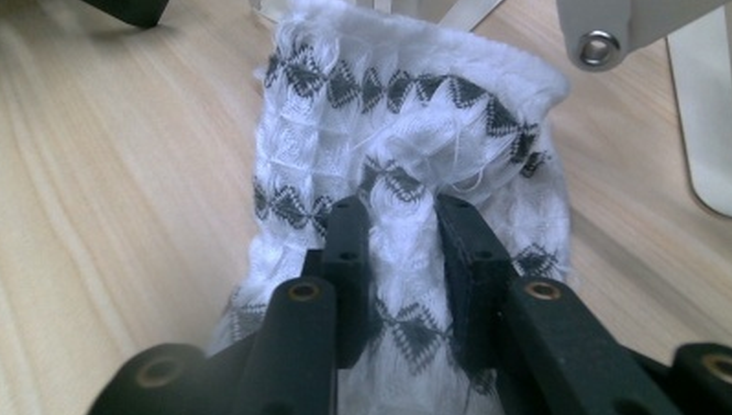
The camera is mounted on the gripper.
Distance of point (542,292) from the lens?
0.071 m
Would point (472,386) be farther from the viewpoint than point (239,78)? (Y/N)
N
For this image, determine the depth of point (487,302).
0.075 m
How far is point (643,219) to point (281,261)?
0.110 m
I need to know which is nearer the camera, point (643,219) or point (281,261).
point (281,261)
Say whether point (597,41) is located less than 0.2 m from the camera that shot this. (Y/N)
Y
